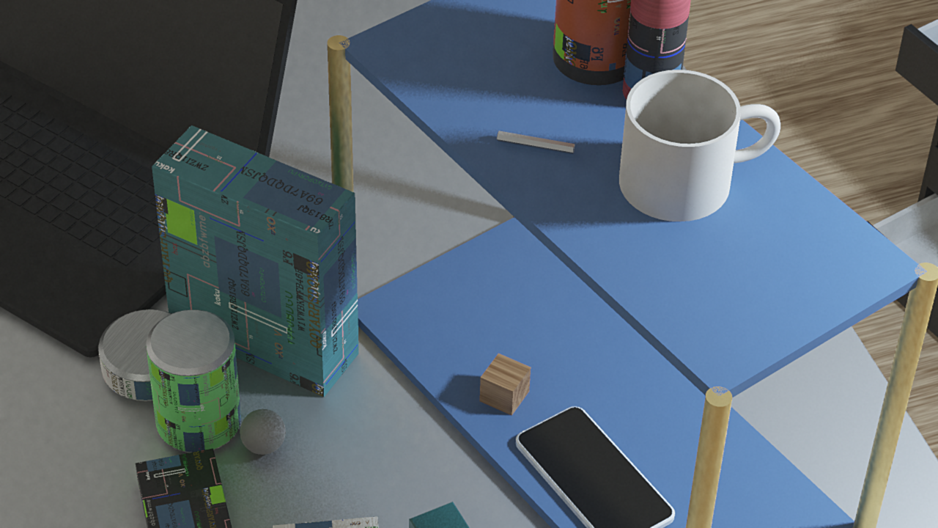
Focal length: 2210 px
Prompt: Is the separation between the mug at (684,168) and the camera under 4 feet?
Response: no

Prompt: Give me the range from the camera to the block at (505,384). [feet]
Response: Roughly 6.3 feet from the viewpoint.

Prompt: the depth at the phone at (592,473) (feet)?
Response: It's about 6.2 feet away.

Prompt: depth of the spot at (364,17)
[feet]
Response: Looks like 7.6 feet.

